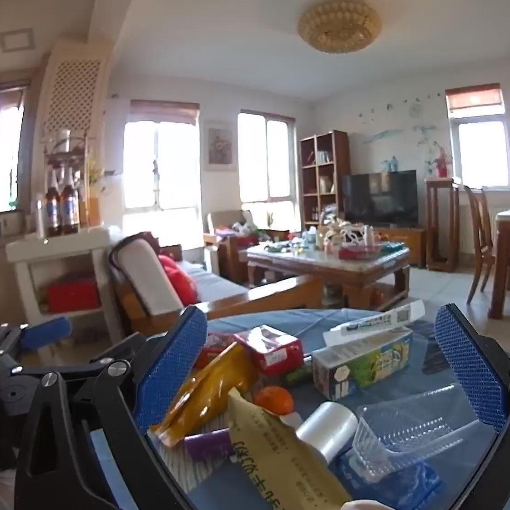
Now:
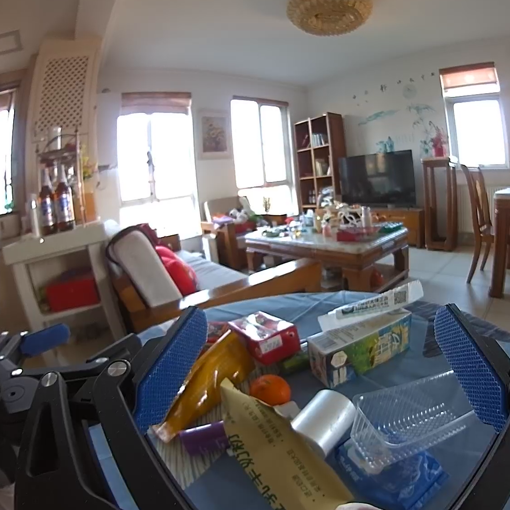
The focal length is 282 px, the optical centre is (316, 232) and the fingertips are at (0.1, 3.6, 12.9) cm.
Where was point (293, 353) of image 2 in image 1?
[296, 366]
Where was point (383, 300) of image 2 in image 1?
[387, 318]
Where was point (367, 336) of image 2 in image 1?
[369, 352]
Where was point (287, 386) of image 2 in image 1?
[290, 397]
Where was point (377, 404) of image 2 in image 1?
[379, 416]
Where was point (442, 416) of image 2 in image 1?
[440, 429]
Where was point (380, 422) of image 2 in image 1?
[381, 434]
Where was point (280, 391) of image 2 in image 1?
[283, 402]
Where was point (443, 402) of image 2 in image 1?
[441, 416]
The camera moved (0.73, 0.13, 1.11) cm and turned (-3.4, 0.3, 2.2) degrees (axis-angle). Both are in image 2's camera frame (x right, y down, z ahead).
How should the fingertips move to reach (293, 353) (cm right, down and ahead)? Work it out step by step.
Same point in image 1: (296, 366)
Lens distortion: too large to triangulate
Depth by eye ~ 28.3 cm
Right of the camera ~ -2.5 cm
Down from the camera ~ 12.9 cm
From the fingertips = (right, down, depth) - fingertips = (-2.5, 12.9, 28.3) - (0.1, 3.6, 12.9) = (-2.6, 9.3, 15.4) cm
Would closing now pinch that exact spot? no
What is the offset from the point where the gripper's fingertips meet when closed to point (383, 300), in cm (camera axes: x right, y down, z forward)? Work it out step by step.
Same point in image 1: (387, 318)
Lens distortion: small
With the camera's turn undone = (387, 318) rotated by (3.4, -0.3, -2.2) degrees = (387, 297)
Disparity in x = 387 - 383 = 4 px, too small to triangulate
Depth by eye ~ 30.2 cm
Right of the camera ~ 7.5 cm
Down from the camera ~ 7.6 cm
From the fingertips = (right, down, depth) - fingertips = (7.5, 7.6, 30.2) - (0.1, 3.6, 12.9) = (7.4, 4.0, 17.3) cm
Would closing now pinch that exact spot? no
